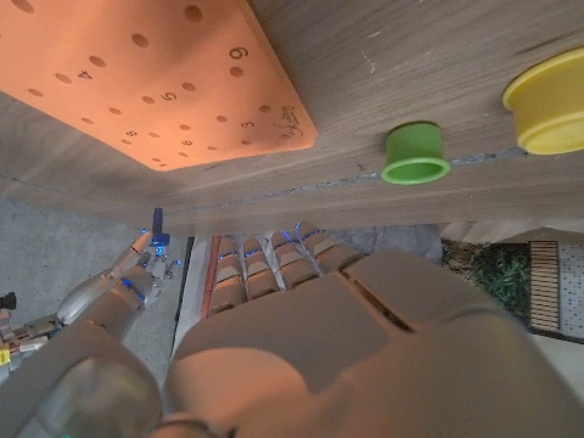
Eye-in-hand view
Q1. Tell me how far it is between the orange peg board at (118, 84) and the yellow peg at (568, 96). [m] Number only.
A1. 0.266

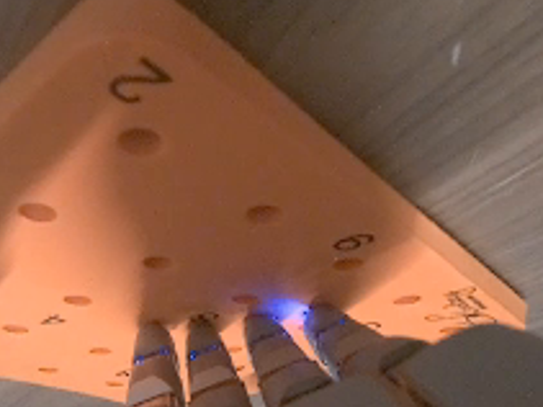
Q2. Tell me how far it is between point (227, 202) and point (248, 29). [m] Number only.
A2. 0.031

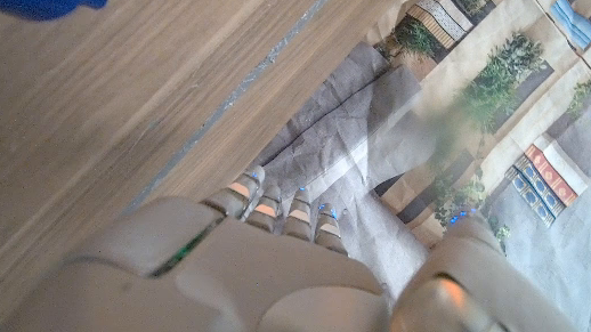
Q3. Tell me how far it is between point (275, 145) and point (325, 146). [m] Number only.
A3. 0.102

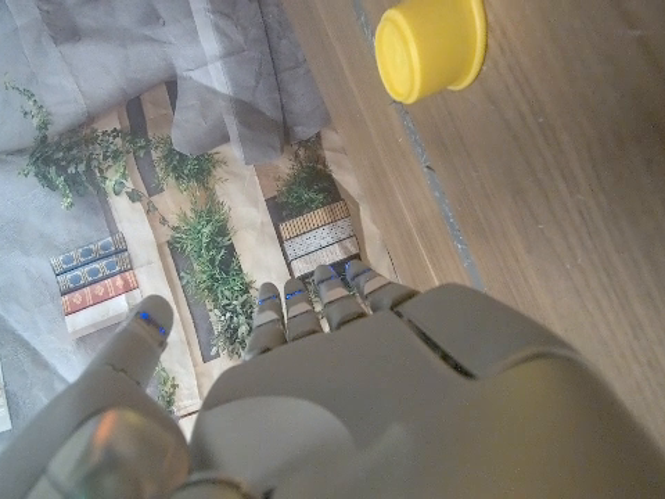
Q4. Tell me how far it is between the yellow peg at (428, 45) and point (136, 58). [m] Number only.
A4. 0.586

